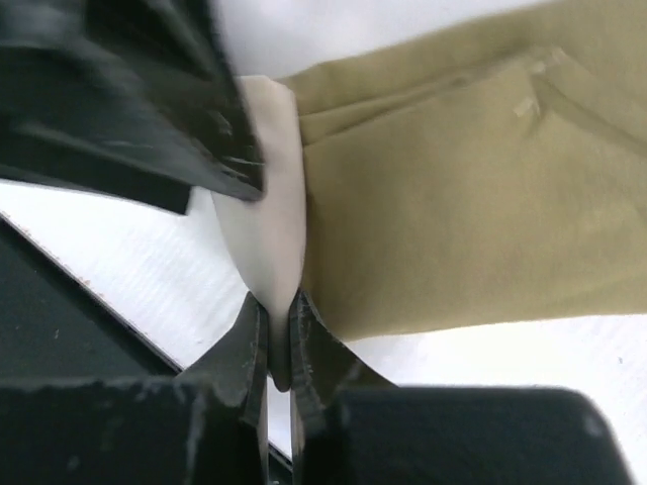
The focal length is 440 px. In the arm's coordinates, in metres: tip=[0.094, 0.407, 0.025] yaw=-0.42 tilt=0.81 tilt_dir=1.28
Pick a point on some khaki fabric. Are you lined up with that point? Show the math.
Khaki fabric: pixel (510, 140)
Where the gripper would land if it went straight down: (287, 291)
Error right in the image ≈ 0.076 m
Error up in the image ≈ 0.054 m
Image right, in the arm's axes = (cos(yaw), sin(yaw)) = (cos(-0.42), sin(-0.42)) = (0.913, -0.408)
Image up, in the arm's axes = (-sin(yaw), cos(yaw)) = (0.408, 0.913)
Move = error right · image right + error up · image up = 0.076 · (0.913, -0.408) + 0.054 · (0.408, 0.913) = (0.091, 0.018) m
Goal = tip + move = (0.094, 0.407) + (0.091, 0.018) = (0.185, 0.425) m
Distance to move = √(0.091² + 0.018²) = 0.093 m
Lined up (within 0.02 m)? 0.093 ≥ 0.02, so no
